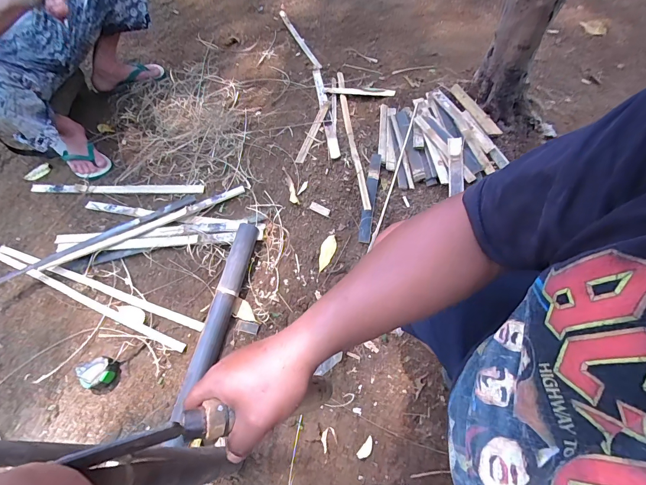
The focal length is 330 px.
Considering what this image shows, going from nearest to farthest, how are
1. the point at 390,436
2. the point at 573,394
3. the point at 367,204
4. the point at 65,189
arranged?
1. the point at 573,394
2. the point at 390,436
3. the point at 367,204
4. the point at 65,189

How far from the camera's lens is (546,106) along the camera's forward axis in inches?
39.58

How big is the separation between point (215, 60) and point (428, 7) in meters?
0.914

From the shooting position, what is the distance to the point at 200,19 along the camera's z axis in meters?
1.462

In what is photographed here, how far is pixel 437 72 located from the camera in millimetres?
1146

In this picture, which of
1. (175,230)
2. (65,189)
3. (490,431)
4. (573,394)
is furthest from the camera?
(65,189)

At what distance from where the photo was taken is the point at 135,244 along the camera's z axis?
0.935m

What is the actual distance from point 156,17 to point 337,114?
1.088m

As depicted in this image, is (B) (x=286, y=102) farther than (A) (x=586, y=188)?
Yes

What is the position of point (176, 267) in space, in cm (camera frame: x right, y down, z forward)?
(-40.1, 6.7, 91.2)

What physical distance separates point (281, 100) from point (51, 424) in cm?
110.9

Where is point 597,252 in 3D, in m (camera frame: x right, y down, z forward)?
(0.155, 0.006, 0.191)

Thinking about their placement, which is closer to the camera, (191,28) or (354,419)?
(354,419)

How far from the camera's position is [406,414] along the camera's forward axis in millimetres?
736

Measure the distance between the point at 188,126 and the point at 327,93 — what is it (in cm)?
48.7

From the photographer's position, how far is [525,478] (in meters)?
0.238

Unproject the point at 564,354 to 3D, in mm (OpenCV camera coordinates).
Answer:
(150, 69, 210)

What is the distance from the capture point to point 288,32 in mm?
1391

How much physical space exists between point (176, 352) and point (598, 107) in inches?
54.62

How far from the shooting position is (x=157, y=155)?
1093mm

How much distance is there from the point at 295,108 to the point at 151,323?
0.795 m

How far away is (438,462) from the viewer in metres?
0.698

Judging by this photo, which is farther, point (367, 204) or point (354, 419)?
point (367, 204)
